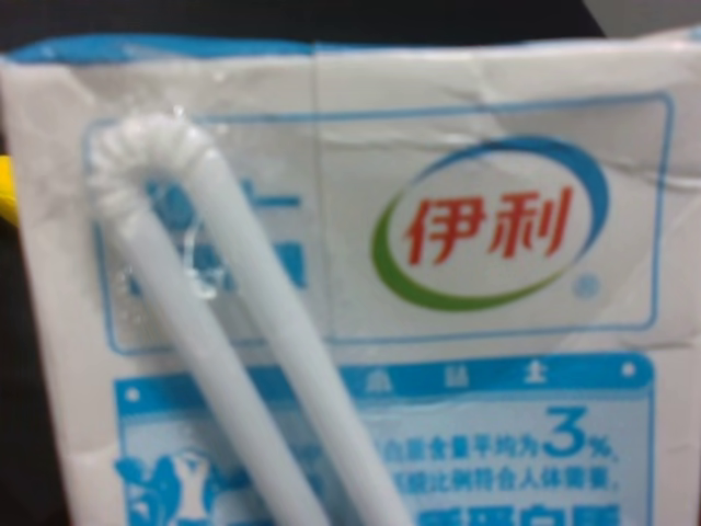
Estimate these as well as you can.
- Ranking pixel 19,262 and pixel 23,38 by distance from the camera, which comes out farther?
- Farther: pixel 23,38
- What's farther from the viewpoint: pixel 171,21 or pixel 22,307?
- Pixel 171,21, it's more distant.
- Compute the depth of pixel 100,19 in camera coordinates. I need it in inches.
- 15.8 inches, roughly.
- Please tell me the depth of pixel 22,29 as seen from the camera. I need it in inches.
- I'd say 14.9 inches.
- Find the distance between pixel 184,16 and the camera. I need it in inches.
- It's about 16.3 inches away.
